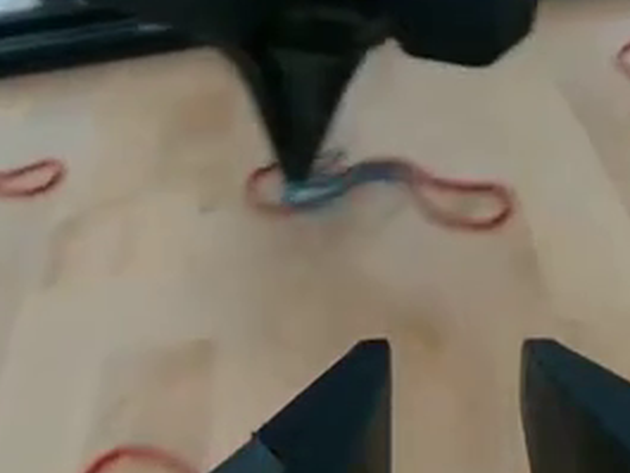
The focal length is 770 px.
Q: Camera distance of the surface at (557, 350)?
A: 9.6cm
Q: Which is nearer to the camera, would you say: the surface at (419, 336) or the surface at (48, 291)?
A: the surface at (419, 336)
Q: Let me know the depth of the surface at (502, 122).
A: 41.5cm
